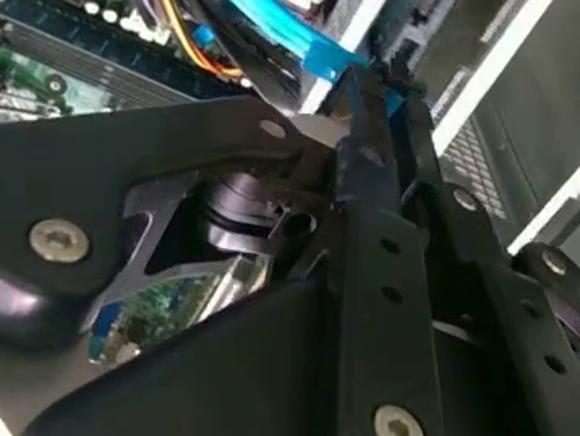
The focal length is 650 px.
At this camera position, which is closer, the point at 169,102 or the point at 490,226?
the point at 490,226

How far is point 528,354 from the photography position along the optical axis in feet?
0.271

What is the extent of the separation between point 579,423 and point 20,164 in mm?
73

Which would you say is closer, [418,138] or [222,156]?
[222,156]

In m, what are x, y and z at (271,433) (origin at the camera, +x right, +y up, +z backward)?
(-0.002, -0.021, -0.067)

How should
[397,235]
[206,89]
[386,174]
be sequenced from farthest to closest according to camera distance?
1. [206,89]
2. [386,174]
3. [397,235]

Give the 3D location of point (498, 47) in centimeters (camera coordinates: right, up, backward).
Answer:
(5.9, 4.8, -17.6)

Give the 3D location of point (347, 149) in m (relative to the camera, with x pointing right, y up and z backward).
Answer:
(0.010, 0.012, -0.115)

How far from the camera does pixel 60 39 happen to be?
11.70 inches

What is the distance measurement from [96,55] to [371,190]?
232 mm

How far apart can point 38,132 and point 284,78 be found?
19.4cm

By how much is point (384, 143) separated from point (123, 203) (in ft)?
0.191

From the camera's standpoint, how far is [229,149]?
0.101 metres

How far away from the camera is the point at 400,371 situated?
0.072 metres

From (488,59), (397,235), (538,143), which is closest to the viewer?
(397,235)

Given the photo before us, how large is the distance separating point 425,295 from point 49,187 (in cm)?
4.9

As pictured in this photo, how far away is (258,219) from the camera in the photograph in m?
0.109

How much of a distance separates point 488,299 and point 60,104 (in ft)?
1.027

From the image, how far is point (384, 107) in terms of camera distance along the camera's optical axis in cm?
13.7

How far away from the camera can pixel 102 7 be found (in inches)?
12.27

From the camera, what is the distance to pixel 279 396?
2.81 inches

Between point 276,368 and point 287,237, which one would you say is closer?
point 276,368

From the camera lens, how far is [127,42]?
0.316m
